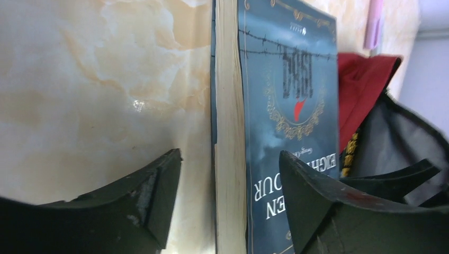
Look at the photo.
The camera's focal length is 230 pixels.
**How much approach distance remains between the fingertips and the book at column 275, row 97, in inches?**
1.9

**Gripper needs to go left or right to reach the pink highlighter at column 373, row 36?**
right

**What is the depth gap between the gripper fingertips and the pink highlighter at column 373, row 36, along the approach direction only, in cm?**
26.8

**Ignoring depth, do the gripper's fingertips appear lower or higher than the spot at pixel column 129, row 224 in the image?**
higher

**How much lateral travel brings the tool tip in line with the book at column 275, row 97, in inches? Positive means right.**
1.4

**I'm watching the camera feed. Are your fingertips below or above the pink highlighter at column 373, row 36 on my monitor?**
below

